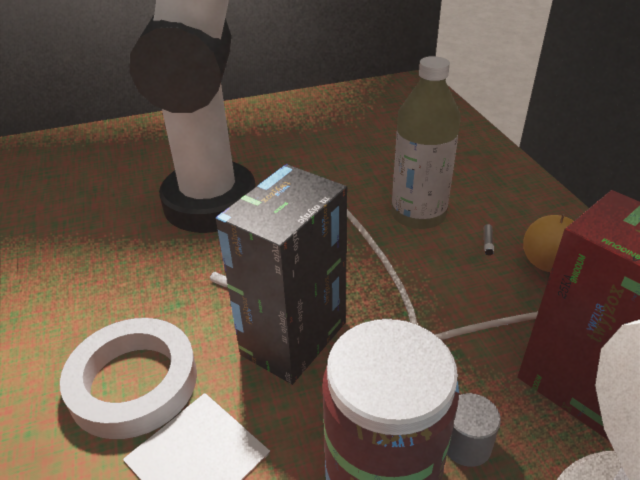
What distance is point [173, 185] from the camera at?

roughly 701 mm

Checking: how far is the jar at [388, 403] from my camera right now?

roughly 337 mm

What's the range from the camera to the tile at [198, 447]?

roughly 468 mm

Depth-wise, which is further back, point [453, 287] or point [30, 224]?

point [30, 224]

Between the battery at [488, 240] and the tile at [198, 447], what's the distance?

roughly 378 mm

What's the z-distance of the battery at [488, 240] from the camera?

roughly 646 mm

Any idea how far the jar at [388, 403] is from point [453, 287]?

roughly 290 mm

